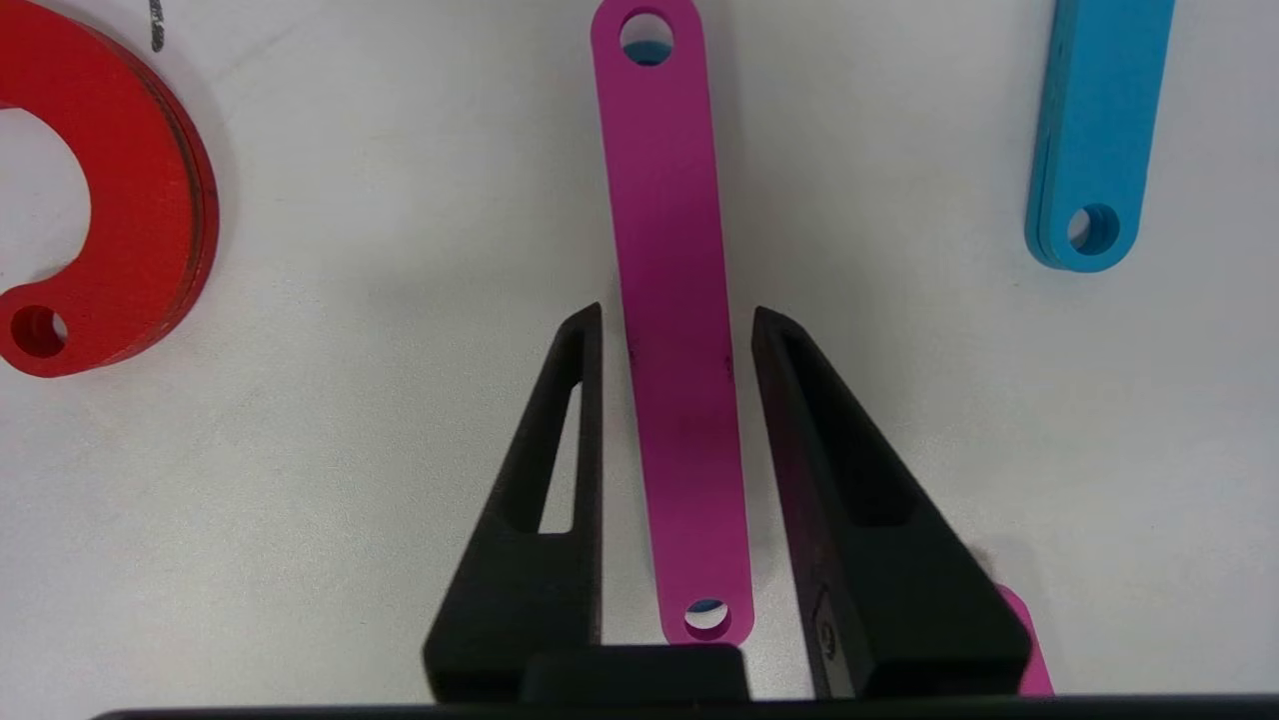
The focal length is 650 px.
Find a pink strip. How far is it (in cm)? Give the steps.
Location: (654, 98)
Endpoints: (626, 327), (729, 315)
Apparent size = √((729 - 626)² + (327 - 315)²) = 104 px
True size ≈ 1.9 cm
Distance from the camera = focal length × true size / apparent size = 650 × 1.9 / 104 = 11.9 cm
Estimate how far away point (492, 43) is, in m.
0.123
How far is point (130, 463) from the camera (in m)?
0.136
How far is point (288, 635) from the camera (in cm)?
14.4
